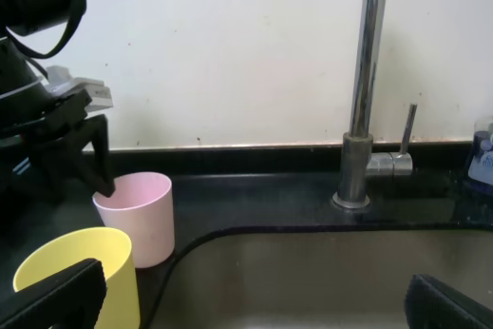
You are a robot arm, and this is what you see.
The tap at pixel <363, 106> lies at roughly 366 millimeters from the camera.
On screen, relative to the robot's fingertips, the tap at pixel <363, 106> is higher.
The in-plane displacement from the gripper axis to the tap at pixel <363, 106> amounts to 122 millimeters right and 26 millimeters down.
